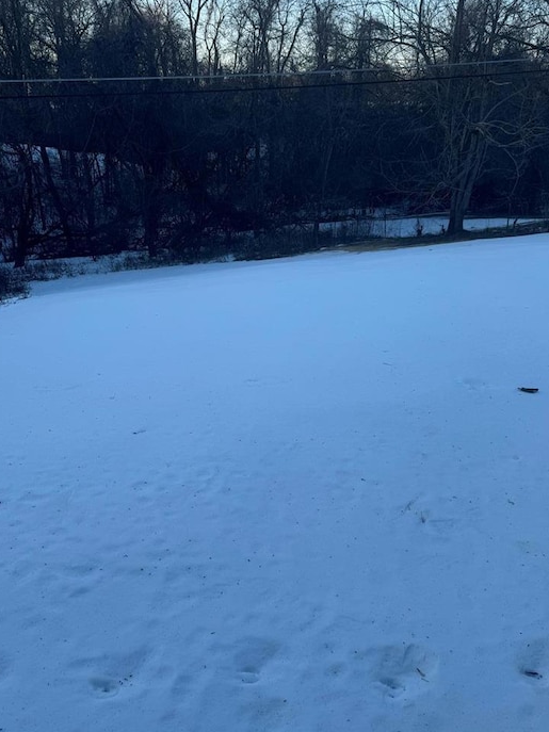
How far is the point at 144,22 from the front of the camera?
88.2ft

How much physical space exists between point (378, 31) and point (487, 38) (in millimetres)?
3991

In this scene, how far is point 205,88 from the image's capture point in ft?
90.2

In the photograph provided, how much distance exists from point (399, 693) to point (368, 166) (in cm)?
2938

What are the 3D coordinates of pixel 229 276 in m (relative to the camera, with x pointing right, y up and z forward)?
(-1.09, 2.18, 15.25)

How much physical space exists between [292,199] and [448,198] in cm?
719

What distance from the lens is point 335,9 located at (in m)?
28.3

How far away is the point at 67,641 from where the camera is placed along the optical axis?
123 inches

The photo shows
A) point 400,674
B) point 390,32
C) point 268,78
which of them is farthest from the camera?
point 268,78

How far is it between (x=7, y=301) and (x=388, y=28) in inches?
698

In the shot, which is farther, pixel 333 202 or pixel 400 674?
pixel 333 202

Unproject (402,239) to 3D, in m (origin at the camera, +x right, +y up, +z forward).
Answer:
(4.61, 4.59, 22.80)

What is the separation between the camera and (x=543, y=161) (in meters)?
29.3

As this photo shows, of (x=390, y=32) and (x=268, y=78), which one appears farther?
(x=268, y=78)

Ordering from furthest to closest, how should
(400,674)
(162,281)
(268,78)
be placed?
1. (268,78)
2. (162,281)
3. (400,674)

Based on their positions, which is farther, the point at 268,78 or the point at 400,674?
the point at 268,78

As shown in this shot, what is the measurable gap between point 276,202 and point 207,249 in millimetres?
5089

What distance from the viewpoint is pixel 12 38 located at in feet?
82.2

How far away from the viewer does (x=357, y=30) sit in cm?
2447

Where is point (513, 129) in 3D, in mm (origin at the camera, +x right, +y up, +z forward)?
(9044, 8977, 23834)

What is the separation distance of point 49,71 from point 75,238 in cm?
719

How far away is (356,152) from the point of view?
29821mm

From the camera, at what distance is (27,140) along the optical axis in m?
24.2
